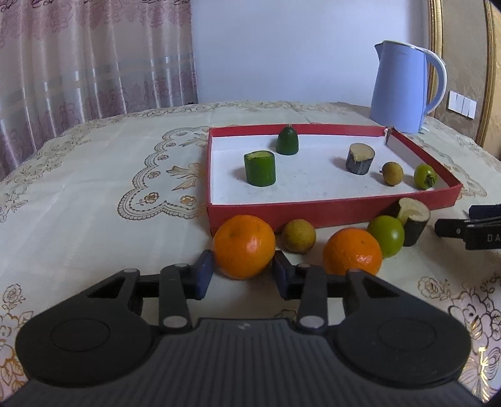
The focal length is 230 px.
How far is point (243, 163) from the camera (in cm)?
29.5
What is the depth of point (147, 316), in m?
0.13
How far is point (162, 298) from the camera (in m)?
0.07
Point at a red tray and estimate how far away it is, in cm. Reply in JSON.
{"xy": [328, 208], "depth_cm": 18.7}
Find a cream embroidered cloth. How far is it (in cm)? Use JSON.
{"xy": [94, 188], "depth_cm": 26.2}
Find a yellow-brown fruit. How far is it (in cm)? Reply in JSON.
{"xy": [298, 235], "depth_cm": 16.5}
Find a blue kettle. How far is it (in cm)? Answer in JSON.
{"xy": [404, 90], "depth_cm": 41.7}
